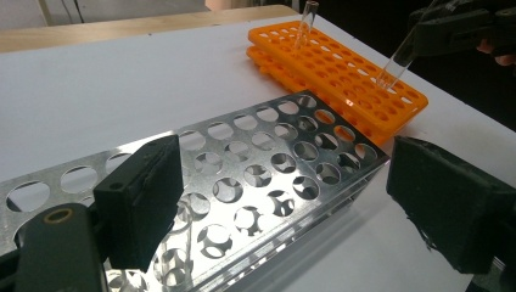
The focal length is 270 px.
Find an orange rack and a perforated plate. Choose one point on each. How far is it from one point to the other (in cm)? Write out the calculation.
Orange rack: at (323, 68), depth ≈ 34.6 cm
Perforated plate: at (281, 163), depth ≈ 18.7 cm
Offset in the image plane ≈ 13.3 cm
Depth offset = 34.6 − 18.7 = 15.9 cm
Straight-line distance = √(offset in the image plane² + depth offset²) = √(13.3² + 15.9²) = 20.7 cm
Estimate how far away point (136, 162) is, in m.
0.075
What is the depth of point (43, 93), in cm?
28.8
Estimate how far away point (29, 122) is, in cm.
25.8
